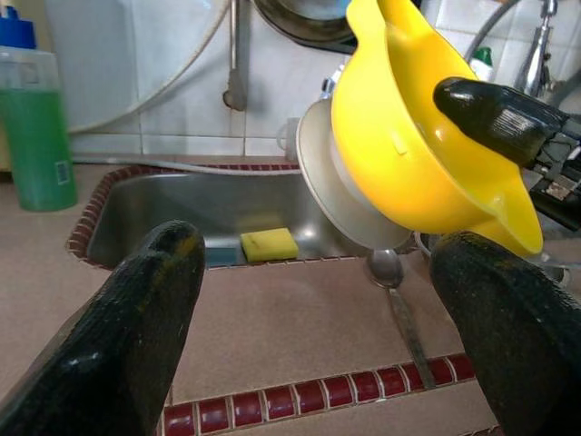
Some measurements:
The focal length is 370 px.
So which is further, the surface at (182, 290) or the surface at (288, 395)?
surface at (288, 395)
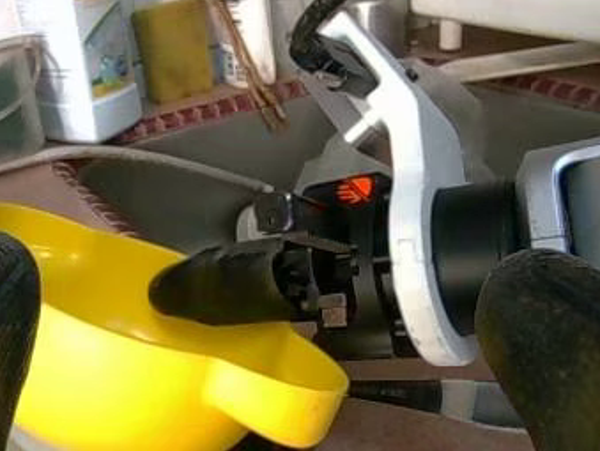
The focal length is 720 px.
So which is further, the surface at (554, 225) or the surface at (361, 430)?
surface at (361, 430)
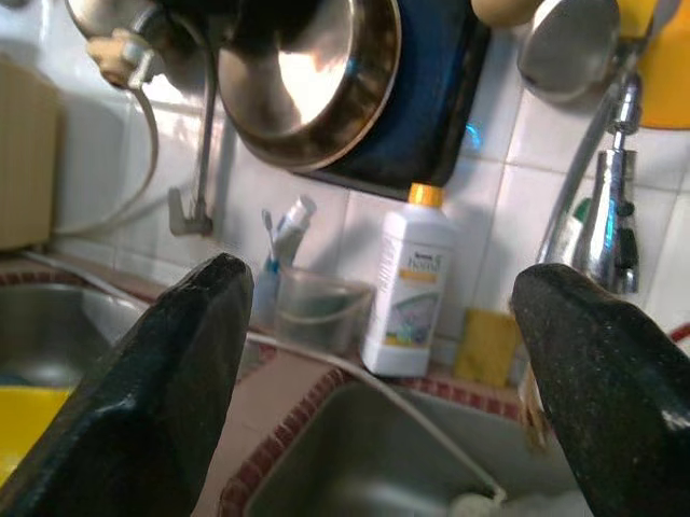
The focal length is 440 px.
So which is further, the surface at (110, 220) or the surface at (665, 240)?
surface at (110, 220)
